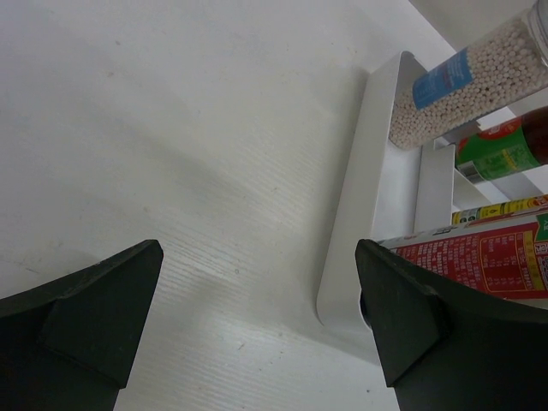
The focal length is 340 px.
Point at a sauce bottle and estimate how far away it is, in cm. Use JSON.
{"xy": [512, 147], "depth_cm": 31.0}
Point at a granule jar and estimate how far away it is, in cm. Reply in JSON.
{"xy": [501, 68], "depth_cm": 24.5}
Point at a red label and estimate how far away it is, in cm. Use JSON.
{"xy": [501, 263], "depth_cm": 16.5}
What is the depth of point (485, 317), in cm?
6.3
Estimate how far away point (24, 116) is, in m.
0.174
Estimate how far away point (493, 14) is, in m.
0.468
